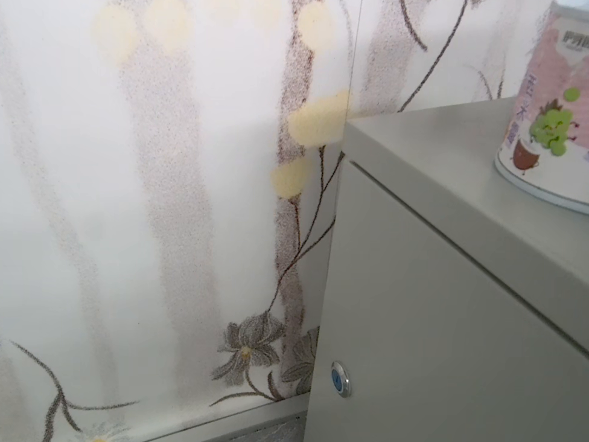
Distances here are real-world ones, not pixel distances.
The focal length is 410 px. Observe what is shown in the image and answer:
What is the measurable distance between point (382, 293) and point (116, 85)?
0.225 m

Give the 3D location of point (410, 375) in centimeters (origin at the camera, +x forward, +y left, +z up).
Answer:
(24.1, -6.2, -8.2)

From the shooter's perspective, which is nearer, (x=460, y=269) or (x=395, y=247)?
(x=460, y=269)

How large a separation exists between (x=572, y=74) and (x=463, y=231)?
0.205 ft

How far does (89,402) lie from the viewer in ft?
1.284

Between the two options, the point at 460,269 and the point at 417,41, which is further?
the point at 417,41

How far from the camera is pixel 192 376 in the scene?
0.445m

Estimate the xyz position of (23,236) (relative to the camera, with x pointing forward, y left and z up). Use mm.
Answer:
(288, 219, -11)

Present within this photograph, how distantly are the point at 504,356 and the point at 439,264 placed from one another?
0.045 meters

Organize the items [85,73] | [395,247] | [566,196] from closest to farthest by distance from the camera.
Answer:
[566,196] → [395,247] → [85,73]

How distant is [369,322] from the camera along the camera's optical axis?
0.906 feet

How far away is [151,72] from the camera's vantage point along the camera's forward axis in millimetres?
288

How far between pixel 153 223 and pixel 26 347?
16.6cm

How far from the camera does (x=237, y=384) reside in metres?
0.484

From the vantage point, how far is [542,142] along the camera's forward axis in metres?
0.187

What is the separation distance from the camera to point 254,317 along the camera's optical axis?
449 millimetres

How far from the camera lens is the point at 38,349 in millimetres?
337

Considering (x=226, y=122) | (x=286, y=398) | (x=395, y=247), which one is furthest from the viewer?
(x=286, y=398)

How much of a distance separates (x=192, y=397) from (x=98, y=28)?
378 millimetres

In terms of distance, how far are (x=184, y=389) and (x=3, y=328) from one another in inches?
8.37

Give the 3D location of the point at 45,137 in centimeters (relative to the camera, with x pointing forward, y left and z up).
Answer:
(26.8, 18.2, 5.8)

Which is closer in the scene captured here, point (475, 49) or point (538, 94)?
point (538, 94)

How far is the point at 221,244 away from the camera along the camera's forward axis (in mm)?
386
